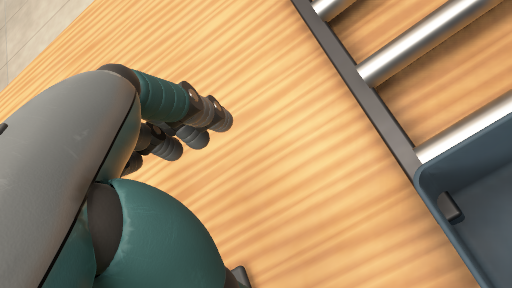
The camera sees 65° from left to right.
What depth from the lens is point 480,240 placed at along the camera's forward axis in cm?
25.1

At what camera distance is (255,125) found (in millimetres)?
375

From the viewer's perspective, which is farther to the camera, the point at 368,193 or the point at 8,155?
the point at 368,193

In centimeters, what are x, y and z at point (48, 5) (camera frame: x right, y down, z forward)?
(-128.1, -85.5, 250.2)

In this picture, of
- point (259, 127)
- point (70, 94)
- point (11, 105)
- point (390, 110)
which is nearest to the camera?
point (70, 94)

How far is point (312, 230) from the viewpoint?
0.314m

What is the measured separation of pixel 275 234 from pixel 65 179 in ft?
0.841

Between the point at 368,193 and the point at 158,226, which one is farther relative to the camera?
the point at 368,193

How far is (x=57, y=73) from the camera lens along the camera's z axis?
0.596 metres

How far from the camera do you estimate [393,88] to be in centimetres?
31.5

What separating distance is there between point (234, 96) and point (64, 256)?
32.8 cm

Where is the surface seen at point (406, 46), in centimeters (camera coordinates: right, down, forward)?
(10.6, -6.9, 28.6)

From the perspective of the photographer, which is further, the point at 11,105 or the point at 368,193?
the point at 11,105

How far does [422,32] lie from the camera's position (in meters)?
0.282

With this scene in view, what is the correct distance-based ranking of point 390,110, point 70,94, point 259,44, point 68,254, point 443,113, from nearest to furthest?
point 68,254 → point 70,94 → point 443,113 → point 390,110 → point 259,44

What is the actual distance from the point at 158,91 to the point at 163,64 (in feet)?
1.108

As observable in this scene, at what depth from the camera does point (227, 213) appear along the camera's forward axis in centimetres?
36.0

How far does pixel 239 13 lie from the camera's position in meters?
0.433

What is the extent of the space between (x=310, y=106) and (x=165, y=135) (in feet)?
0.537

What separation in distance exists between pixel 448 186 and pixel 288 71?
18.0 centimetres

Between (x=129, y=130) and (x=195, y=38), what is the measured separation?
36.2 cm

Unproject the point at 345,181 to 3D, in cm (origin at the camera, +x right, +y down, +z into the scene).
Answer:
(6.9, 2.9, 31.2)

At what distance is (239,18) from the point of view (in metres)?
0.431
